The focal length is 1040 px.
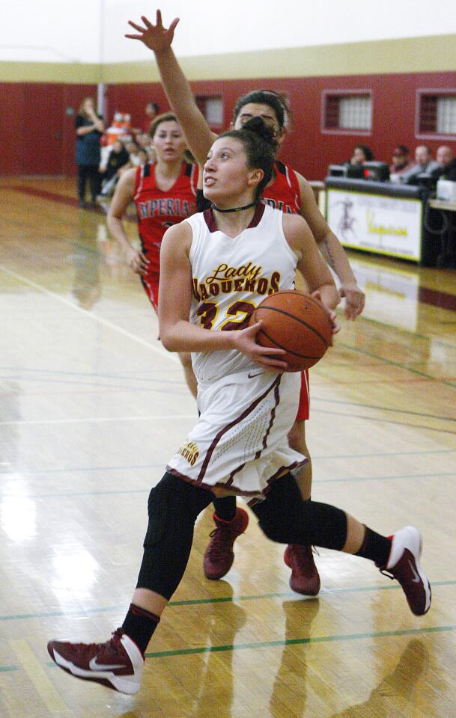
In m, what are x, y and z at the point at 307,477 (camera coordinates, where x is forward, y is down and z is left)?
(3.63, 0.41, -0.28)

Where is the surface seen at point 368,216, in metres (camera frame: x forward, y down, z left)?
(13.10, -1.79, -1.77)

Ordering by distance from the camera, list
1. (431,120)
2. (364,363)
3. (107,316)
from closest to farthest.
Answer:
(364,363) < (107,316) < (431,120)

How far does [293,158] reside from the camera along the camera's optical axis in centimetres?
1884

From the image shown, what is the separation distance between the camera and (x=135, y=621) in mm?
2768

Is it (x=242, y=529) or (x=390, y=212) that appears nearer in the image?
(x=242, y=529)

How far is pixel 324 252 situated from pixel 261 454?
1.13m

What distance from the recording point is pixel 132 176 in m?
5.29

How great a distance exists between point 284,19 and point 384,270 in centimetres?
830

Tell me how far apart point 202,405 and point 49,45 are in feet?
77.7

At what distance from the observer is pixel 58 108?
2561cm

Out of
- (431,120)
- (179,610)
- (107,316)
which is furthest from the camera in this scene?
(431,120)

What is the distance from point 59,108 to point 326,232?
23.0 meters

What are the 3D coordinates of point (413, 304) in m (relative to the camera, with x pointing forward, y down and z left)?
(9.74, -0.51, -1.73)

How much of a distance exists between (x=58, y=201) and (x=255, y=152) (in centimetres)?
1700

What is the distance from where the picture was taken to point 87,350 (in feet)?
24.4

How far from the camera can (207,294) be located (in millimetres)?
2961

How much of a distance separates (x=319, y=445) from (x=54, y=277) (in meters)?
6.15

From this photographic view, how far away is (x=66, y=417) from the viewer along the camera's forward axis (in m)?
5.71

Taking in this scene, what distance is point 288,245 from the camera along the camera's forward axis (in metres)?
2.99

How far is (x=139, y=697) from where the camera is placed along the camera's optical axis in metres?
2.81

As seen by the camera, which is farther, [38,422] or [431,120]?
[431,120]

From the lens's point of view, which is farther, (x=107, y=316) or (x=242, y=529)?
(x=107, y=316)
